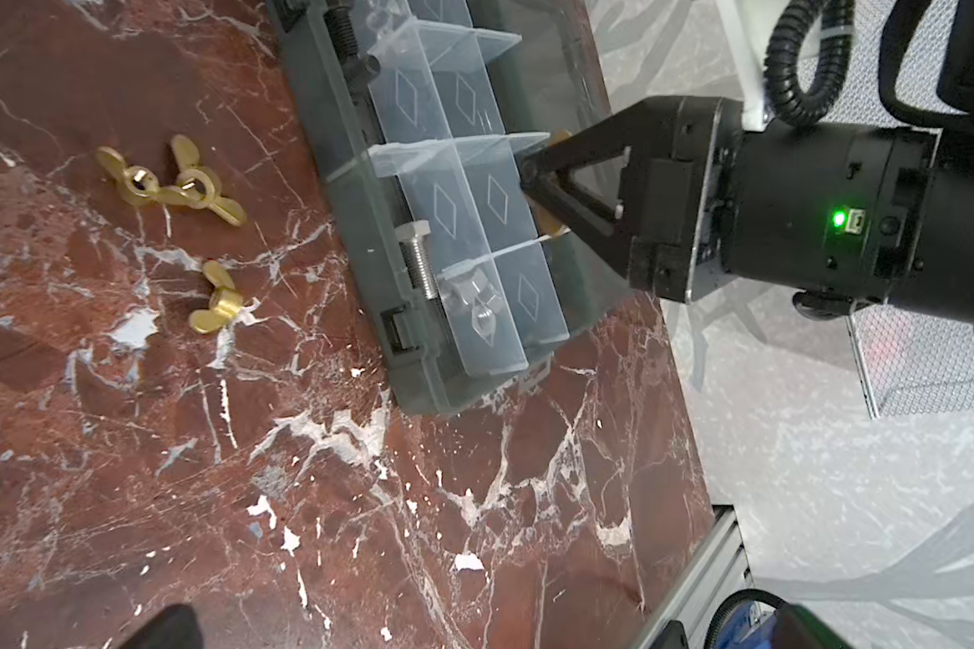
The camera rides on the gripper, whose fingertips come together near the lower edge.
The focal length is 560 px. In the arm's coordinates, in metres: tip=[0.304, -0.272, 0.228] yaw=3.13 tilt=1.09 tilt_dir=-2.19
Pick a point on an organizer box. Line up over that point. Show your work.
Organizer box: pixel (431, 389)
Where the gripper would land: (96, 583)
Error right in the image ~ 0.136 m
Error up in the image ~ 0.092 m
Image right, in the arm's axes = (cos(yaw), sin(yaw)) = (cos(3.13), sin(3.13)) = (-1.000, 0.012)
Image up, in the arm's axes = (-sin(yaw), cos(yaw)) = (-0.012, -1.000)
Move = error right * image right + error up * image up = 0.136 * (-1.000, 0.012) + 0.092 * (-0.012, -1.000) = (-0.137, -0.090) m
Target = tip + move = (0.304, -0.272) + (-0.137, -0.090) = (0.167, -0.362) m
Length of the move = sqrt((-0.137)**2 + (-0.090)**2) = 0.164 m
Lined up already (within 0.02 m)? 0.164 >= 0.02, so no
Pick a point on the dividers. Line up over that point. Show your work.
Dividers: pixel (448, 147)
Where the gripper would land: (96, 583)
Error right in the image ~ 0.128 m
Error up in the image ~ 0.235 m
Image right, in the arm's axes = (cos(yaw), sin(yaw)) = (cos(3.13), sin(3.13)) = (-1.000, 0.012)
Image up, in the arm's axes = (-sin(yaw), cos(yaw)) = (-0.012, -1.000)
Move = error right * image right + error up * image up = 0.128 * (-1.000, 0.012) + 0.235 * (-0.012, -1.000) = (-0.131, -0.233) m
Target = tip + move = (0.304, -0.272) + (-0.131, -0.233) = (0.173, -0.505) m
Length of the move = sqrt((-0.131)**2 + (-0.233)**2) = 0.267 m
Lined up already (within 0.02 m)? 0.267 >= 0.02, so no
